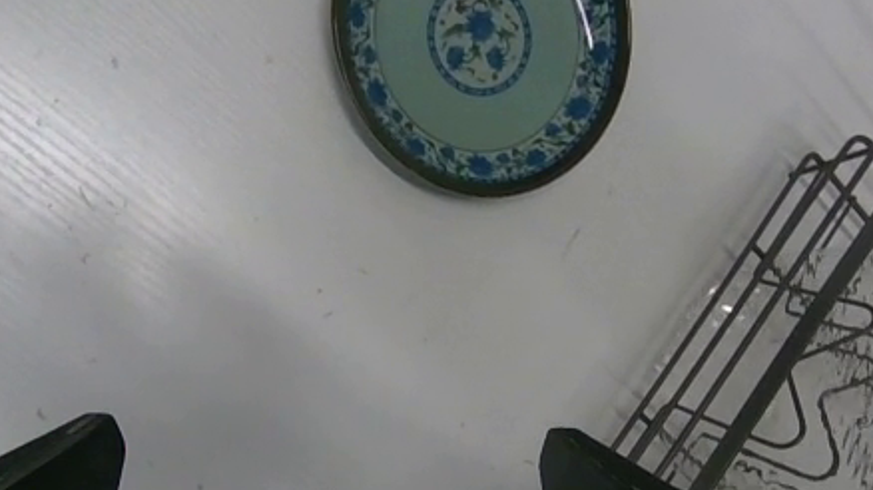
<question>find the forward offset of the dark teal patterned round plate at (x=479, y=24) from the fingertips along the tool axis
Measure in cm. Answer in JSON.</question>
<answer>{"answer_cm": 26.7}</answer>
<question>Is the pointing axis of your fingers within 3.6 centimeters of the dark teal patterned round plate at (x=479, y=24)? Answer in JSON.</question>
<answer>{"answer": false}</answer>
